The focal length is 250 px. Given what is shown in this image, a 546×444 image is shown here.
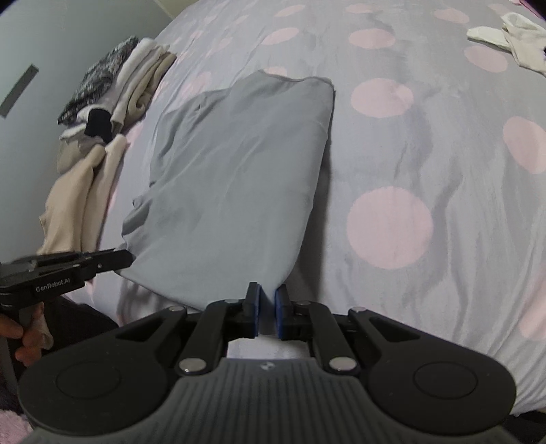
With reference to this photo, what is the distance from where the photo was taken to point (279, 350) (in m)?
0.192

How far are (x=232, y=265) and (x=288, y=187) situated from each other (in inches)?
2.76

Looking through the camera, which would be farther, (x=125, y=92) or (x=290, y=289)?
(x=125, y=92)

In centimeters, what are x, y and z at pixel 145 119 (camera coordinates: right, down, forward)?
(-26.8, -24.0, 47.3)

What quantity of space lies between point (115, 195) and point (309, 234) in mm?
387

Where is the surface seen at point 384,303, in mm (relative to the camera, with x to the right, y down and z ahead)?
(85, 54, 170)

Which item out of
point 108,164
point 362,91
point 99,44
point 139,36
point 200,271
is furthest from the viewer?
point 139,36

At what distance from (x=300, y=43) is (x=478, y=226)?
14.71 inches

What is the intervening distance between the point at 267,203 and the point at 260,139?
78 mm

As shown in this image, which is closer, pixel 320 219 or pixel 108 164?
pixel 320 219

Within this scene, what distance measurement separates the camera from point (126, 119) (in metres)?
0.474

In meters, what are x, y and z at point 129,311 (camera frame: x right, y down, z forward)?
(-0.190, 0.111, 0.298)

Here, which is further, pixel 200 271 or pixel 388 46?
pixel 388 46

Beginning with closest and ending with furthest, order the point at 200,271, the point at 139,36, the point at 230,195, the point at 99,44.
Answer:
the point at 200,271
the point at 230,195
the point at 99,44
the point at 139,36

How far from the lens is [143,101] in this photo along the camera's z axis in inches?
19.08

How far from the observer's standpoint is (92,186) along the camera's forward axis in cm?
39.2

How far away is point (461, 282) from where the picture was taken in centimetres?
14.6

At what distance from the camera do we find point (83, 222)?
367 millimetres

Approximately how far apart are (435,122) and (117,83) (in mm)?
598

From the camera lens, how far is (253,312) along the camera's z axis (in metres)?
0.098

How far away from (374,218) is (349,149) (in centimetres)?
7.4

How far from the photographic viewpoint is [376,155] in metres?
0.213

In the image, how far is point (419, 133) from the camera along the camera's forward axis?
0.200 m
